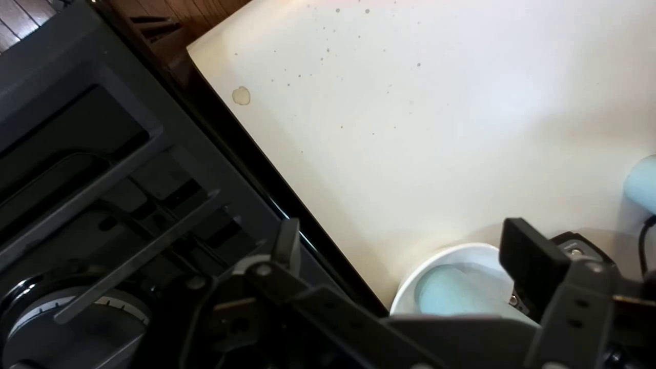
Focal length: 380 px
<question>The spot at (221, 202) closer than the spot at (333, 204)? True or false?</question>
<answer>True.</answer>
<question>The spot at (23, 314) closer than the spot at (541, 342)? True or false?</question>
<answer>False.</answer>
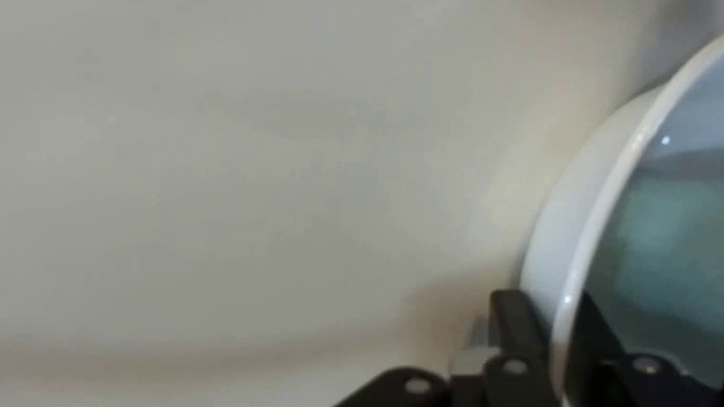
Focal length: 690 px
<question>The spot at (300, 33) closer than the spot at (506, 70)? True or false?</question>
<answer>True.</answer>
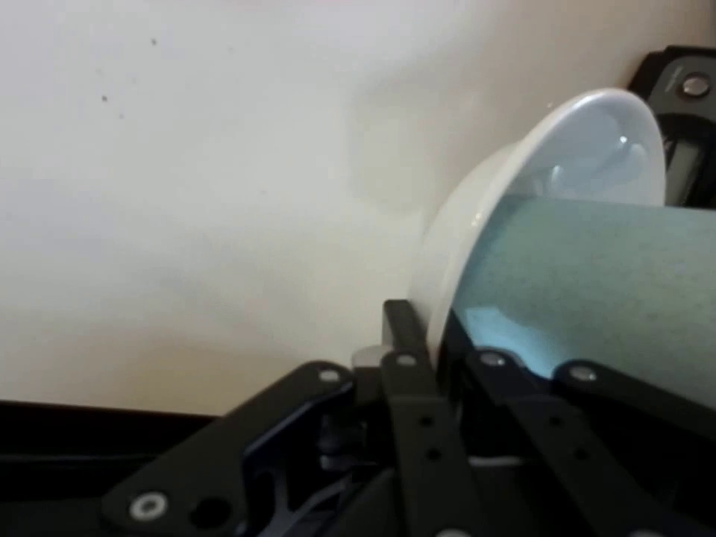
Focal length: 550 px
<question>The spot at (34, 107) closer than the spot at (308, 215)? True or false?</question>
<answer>True.</answer>
